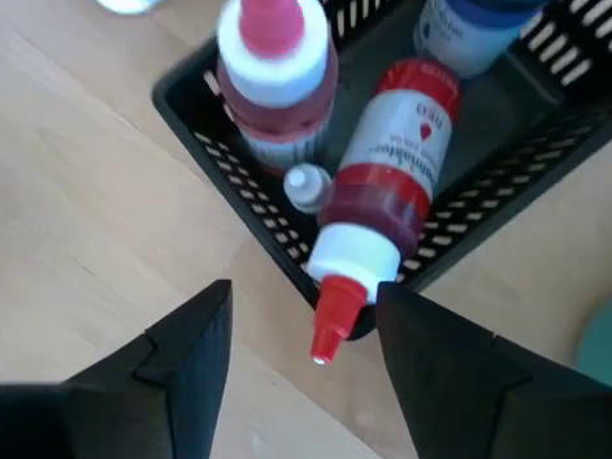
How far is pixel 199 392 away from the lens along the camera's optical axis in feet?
0.237

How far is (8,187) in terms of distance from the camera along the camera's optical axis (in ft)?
0.646

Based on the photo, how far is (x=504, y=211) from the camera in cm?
14.1

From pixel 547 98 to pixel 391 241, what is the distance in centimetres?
11.9

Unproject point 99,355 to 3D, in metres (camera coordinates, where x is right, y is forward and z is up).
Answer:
(-0.097, 0.191, -0.059)

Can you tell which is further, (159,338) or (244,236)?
(244,236)

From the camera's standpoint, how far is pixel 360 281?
0.132 metres

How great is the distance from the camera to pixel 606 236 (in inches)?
7.61

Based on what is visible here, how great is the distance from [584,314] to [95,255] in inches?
8.70

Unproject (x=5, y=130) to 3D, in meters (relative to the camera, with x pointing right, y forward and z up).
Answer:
(-0.151, 0.199, 0.050)

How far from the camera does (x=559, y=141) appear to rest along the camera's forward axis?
16.2cm

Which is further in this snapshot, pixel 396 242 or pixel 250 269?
pixel 250 269

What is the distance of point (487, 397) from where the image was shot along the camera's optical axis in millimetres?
65

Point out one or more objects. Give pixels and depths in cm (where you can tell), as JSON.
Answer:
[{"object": "black wire basket", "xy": [244, 219]}, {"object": "red squeeze bottle", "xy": [389, 165], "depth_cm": 14.4}]

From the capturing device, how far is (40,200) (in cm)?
19.6

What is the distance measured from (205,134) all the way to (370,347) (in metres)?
0.117
